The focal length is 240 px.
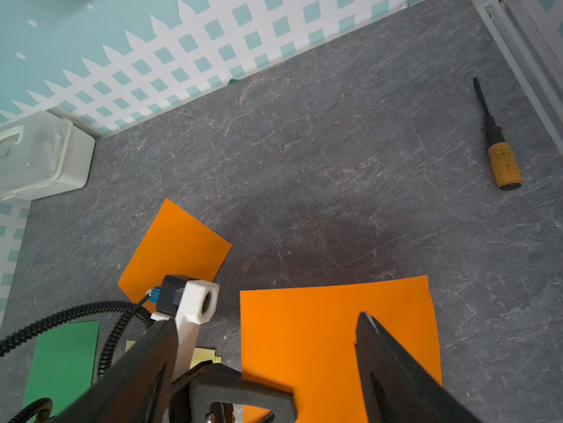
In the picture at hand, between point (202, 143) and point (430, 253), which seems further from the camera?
point (202, 143)

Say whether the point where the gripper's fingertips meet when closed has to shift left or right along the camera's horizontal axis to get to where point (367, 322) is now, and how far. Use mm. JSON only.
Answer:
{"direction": "right", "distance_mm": 39}

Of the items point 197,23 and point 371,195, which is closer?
point 371,195

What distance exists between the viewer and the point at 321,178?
39.4 cm

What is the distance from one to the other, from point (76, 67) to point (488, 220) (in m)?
0.773

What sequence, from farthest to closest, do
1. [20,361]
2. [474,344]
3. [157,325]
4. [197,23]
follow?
[20,361]
[197,23]
[474,344]
[157,325]

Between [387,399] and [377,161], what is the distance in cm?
34.2

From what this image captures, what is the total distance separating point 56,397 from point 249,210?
0.506 metres

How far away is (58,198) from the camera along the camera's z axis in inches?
23.54

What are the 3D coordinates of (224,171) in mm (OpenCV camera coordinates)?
(-114, -74, 455)

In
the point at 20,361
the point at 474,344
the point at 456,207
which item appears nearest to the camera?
the point at 474,344

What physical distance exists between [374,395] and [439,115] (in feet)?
1.303

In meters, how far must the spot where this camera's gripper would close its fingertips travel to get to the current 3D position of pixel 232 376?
0.131

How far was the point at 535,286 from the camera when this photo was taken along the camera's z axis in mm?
290

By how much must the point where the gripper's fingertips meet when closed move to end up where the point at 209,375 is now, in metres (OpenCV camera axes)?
(-0.052, 0.076, 0.095)

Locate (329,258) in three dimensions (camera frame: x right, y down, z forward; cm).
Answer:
(6.8, 6.4, 35.8)

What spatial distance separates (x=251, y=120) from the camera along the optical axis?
469 mm

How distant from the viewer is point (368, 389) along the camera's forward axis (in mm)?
88

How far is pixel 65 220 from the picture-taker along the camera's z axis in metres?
0.564

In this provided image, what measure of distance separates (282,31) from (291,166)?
0.279 metres

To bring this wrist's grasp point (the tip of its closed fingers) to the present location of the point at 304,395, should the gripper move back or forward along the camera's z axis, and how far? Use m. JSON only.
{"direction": "forward", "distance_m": 0.093}

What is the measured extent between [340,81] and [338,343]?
1.311 feet

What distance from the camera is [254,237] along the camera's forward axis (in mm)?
400

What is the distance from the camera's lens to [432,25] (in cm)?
40.8

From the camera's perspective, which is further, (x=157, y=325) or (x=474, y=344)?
(x=474, y=344)

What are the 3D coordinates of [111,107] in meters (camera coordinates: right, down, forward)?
(-0.439, -0.250, 0.563)

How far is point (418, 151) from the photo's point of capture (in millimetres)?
362
